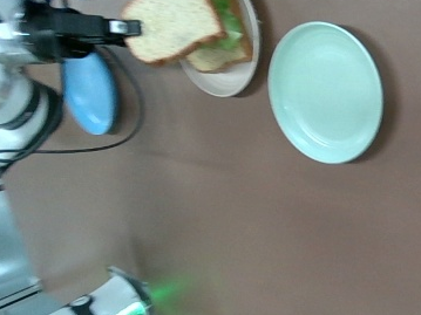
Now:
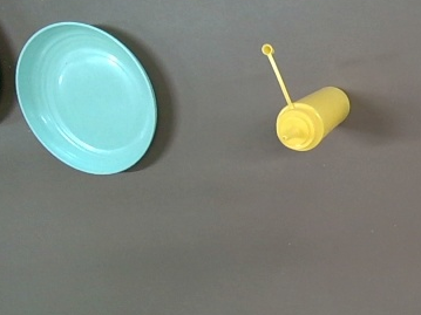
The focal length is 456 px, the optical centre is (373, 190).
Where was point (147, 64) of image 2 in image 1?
[382, 73]
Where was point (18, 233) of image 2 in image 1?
[243, 187]
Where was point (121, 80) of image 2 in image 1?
[355, 80]
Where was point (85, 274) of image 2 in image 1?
[285, 236]
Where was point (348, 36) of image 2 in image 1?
out of view
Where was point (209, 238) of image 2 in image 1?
[397, 241]
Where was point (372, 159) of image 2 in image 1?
out of view
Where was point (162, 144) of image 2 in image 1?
[377, 147]
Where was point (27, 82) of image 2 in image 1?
[279, 68]
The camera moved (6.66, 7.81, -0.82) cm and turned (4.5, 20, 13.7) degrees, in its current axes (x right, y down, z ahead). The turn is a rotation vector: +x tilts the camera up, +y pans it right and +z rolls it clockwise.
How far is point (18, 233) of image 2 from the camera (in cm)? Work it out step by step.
In image 1: (243, 187)
Lens distortion: too large to triangulate
Estimated depth ~ 71.4 cm
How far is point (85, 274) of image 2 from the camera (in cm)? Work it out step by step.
In image 1: (285, 236)
Lens distortion: small
Without the rotation = (285, 236) rotated by (-4.5, -20, -13.7) degrees = (120, 325)
Shift in y = 325 - 274 = 51 px
Pixels from centre = 325 - 190 = 135 px
Depth = (focal length * move down - pixels from centre * move ahead) / shift = (456 * 7.81 - 135 * (-0.82)) / 51 = (3561.36 - (-110.7)) / 51 = 3672.06 / 51 = 72.0 cm
